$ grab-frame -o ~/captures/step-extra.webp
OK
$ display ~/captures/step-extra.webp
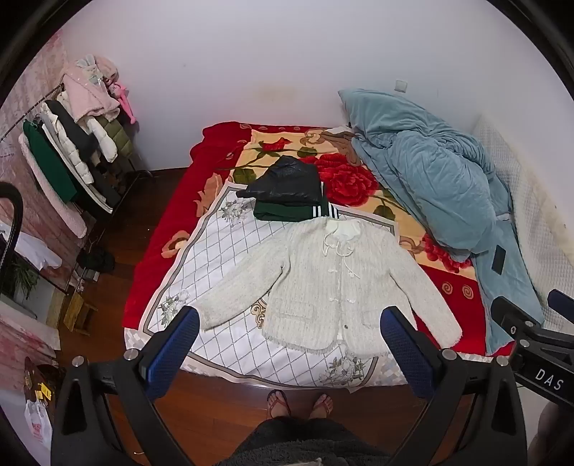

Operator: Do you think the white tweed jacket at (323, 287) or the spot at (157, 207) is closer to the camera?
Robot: The white tweed jacket at (323, 287).
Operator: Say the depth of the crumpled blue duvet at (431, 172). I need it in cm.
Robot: Roughly 66.8 centimetres.
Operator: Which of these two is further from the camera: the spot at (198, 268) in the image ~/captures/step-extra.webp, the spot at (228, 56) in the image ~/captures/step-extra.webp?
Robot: The spot at (228, 56) in the image ~/captures/step-extra.webp.
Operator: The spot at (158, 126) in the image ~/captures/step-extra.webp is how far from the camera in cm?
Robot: Roughly 130.1 centimetres.
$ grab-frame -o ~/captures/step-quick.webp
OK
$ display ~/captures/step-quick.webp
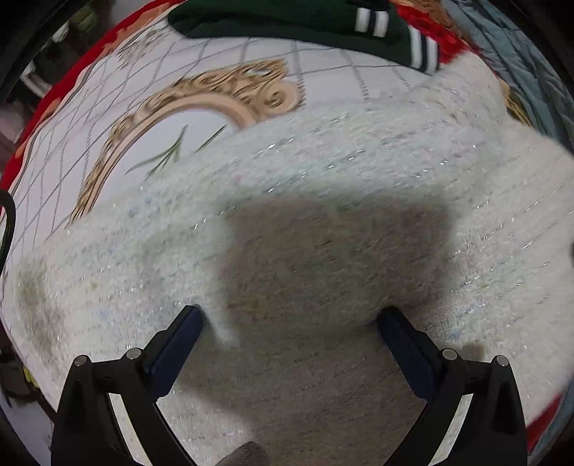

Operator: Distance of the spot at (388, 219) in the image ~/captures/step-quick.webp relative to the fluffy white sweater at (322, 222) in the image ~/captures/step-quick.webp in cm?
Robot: Roughly 3.5 centimetres.
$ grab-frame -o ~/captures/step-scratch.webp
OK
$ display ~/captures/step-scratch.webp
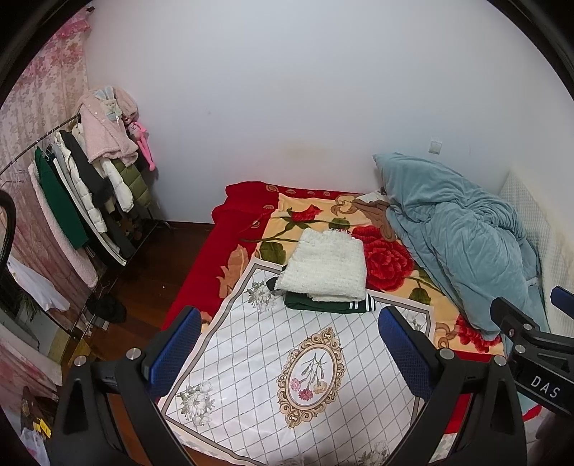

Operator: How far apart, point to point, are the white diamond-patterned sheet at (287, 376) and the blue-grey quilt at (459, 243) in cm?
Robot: Roughly 73.3 centimetres.
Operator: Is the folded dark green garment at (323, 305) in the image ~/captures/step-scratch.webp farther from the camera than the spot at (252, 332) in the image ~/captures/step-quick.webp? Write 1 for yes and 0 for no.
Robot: 1
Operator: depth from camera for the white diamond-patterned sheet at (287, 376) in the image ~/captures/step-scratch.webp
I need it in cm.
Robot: Roughly 55.4 centimetres.
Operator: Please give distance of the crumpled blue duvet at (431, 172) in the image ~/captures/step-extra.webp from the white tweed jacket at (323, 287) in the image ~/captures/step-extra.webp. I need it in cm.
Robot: Roughly 59.1 centimetres.
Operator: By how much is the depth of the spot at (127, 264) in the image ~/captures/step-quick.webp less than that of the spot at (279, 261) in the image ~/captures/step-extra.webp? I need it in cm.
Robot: 63.6 centimetres.
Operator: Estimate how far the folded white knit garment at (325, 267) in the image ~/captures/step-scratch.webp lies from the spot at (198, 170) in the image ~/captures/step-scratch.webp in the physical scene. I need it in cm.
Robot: Roughly 110.7 centimetres.
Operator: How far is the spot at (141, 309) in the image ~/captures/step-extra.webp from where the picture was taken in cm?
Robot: Roughly 65.5 centimetres.
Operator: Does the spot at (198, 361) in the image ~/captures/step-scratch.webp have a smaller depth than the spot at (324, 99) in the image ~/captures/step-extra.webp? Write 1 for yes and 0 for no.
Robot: 1
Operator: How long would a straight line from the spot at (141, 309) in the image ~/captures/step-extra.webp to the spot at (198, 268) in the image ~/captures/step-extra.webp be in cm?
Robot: Roughly 28.3 centimetres.
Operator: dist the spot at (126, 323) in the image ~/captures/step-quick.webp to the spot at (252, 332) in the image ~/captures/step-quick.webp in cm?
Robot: Roughly 9.4 centimetres.
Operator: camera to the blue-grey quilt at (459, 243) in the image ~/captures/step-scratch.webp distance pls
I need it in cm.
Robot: Roughly 61.1 centimetres.
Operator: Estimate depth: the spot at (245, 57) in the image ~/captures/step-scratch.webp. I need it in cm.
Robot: Roughly 80.2 centimetres.
